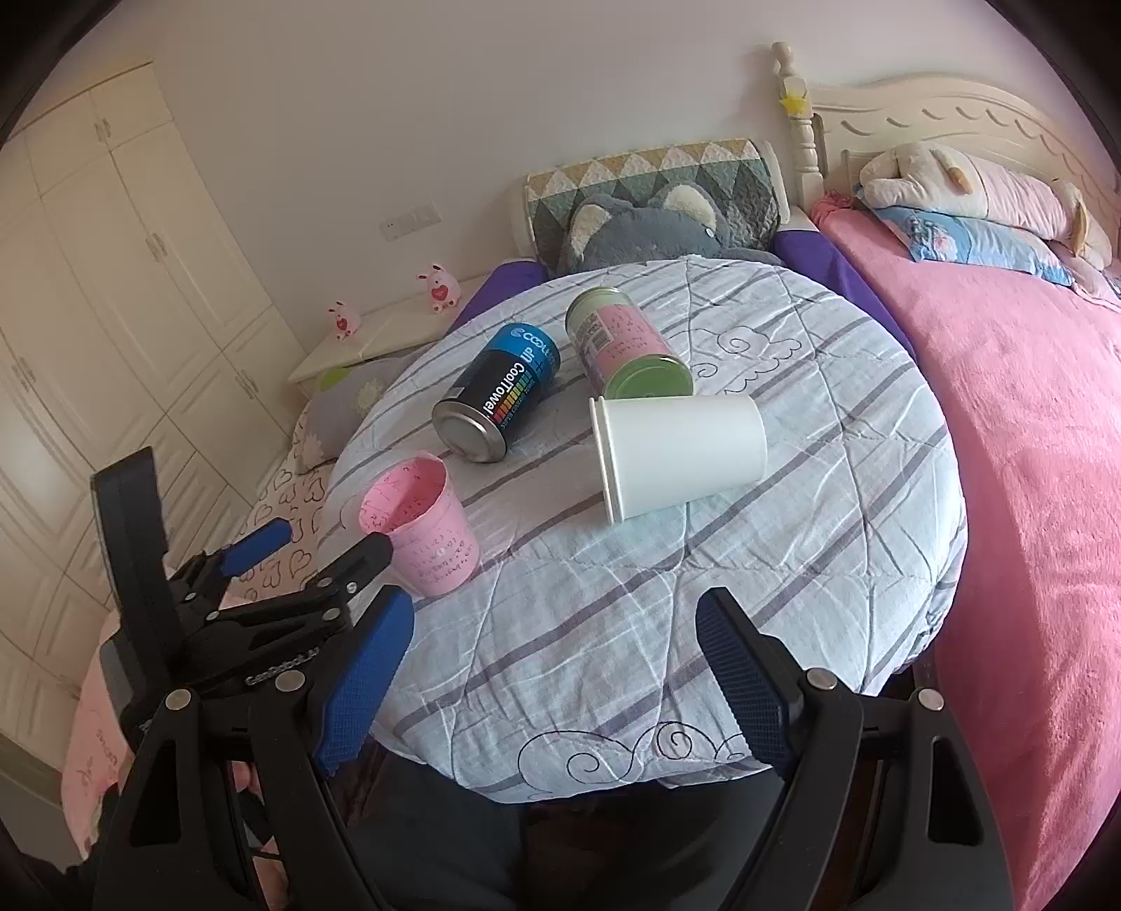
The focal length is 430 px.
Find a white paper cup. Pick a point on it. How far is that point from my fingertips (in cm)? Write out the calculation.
Where the fingertips would meet: at (555, 599), depth ≈ 12.9 cm
White paper cup: at (675, 450), depth ≈ 21.5 cm
Ahead = object depth - fingertip depth = 21.5 - 12.9 = 8.6 cm
Right of the fingertips ≈ 6.2 cm
Down from the fingertips ≈ -5.1 cm
Distance = √(ahead² + right² + down²) = √(8.6² + 6.2² + (-5.1)²) = 11.8 cm
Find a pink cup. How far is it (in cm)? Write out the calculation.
Pixel: (410, 504)
Opposite edges: (390, 468), (445, 594)
Apparent size = √((445 - 390)² + (594 - 468)²) = 137 px
Real size ≈ 8.5 cm
Depth = focal length · real size / apparent size = 430 · 8.5 / 137 = 26.7 cm
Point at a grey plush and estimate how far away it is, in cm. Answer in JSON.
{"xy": [679, 223], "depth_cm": 84.2}
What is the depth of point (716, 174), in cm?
83.4
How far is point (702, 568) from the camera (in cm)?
22.0
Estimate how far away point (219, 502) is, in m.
1.474
